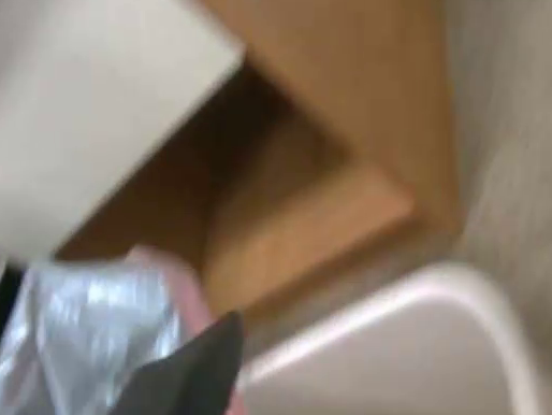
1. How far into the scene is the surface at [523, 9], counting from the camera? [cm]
Approximately 57.2 cm.
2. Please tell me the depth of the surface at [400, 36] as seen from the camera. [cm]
The depth is 56.3 cm.
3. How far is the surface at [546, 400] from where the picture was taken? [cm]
18.1 cm, roughly.
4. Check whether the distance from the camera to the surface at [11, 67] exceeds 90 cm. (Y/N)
N
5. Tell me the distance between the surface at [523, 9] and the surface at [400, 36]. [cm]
Just about 14.9 cm.
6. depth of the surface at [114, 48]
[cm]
The camera is 39.4 cm from the surface at [114, 48].
